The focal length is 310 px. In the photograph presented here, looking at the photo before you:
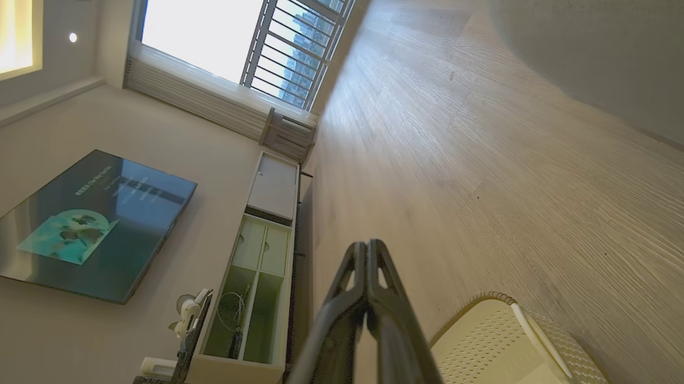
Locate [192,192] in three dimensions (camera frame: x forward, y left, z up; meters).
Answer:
(2.539, 1.179, -0.007)

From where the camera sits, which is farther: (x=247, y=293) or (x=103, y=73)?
(x=103, y=73)

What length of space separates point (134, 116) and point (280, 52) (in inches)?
68.89

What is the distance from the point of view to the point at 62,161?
248.7 cm

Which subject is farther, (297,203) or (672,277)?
(297,203)

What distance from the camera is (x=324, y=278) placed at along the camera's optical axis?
1.703 meters

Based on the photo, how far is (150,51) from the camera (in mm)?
3857

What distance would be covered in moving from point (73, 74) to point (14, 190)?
1.924 meters

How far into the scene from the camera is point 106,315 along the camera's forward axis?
162.6cm

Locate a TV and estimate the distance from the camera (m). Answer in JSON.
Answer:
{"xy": [78, 225], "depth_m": 1.902}

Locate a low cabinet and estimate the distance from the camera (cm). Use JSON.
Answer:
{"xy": [260, 268], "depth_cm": 170.1}

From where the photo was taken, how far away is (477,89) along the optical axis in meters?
0.910

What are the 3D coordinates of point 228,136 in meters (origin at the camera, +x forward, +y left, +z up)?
(3.811, 1.342, 0.656)

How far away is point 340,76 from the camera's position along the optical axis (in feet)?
11.201

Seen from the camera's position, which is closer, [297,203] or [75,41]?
[297,203]

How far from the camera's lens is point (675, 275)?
35.0 cm

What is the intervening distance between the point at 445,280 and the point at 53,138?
10.878ft

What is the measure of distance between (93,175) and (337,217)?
5.960ft

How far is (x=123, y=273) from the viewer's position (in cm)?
175.8
